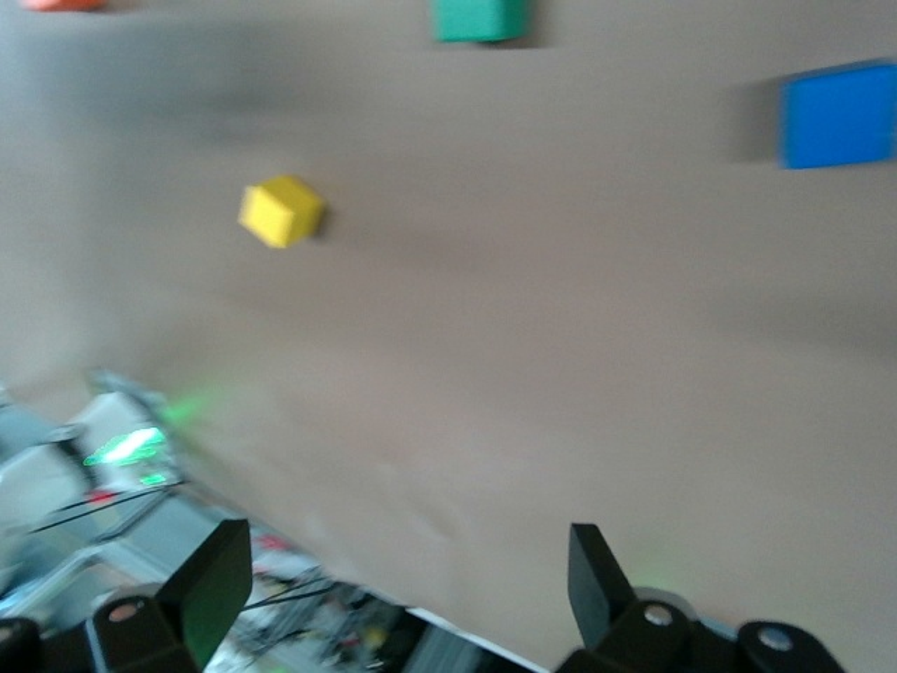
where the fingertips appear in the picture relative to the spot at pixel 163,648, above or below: above
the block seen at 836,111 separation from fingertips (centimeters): 32
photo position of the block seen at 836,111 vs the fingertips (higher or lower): higher
